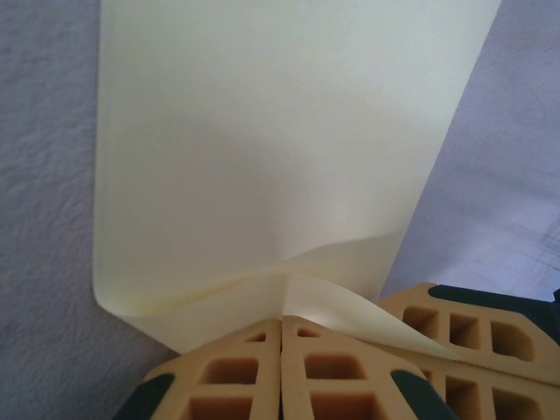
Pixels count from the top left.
### How far is the spot at pixel column 155, row 276 from me, looking through this camera?
Somewhere near 2.5 inches.

### How far is the spot at pixel column 376, row 332 from me, looking through this camera?
Somewhere near 3.7 inches.

### How far is the spot at pixel column 104, row 152 from me, looking through this camera?
Somewhere near 1.9 inches.

